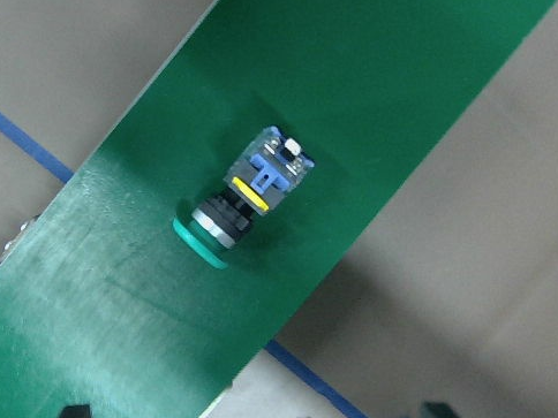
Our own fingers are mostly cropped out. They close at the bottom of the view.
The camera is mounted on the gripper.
Is the long dark-green conveyor belt @ (355, 45) located on the left relative to the gripper in this image? (Y/N)
=> N
In this picture, how far from the camera is the long dark-green conveyor belt @ (355, 45)? Report lengths in centimetres. Reply in plain English.
=> Roughly 30.0 cm.
